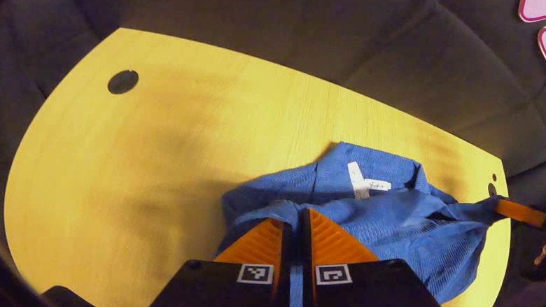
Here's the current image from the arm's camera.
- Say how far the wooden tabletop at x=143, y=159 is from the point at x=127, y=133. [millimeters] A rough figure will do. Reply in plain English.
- approx 53 millimeters
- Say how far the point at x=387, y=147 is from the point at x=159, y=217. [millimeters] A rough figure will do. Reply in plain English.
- approx 375 millimeters
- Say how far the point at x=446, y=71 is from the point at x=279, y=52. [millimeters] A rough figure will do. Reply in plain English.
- approx 289 millimeters
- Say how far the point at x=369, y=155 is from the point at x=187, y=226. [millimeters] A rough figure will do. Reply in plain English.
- approx 279 millimeters
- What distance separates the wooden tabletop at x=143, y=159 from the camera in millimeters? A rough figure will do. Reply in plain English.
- Around 263 millimeters.
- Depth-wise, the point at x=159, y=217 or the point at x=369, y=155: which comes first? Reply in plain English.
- The point at x=159, y=217 sits closer.
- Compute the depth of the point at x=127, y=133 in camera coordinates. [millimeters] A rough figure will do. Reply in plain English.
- Estimated at 271 millimeters.
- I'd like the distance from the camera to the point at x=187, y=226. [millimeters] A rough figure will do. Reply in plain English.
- It's 242 millimeters away.
